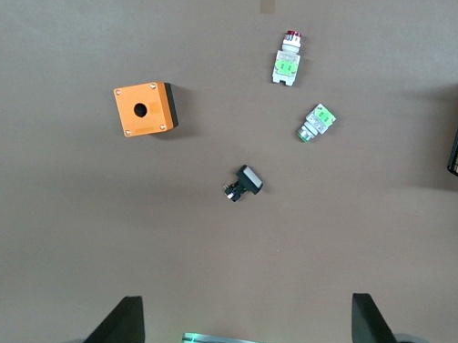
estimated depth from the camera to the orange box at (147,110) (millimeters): 556
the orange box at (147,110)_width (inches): 3.3
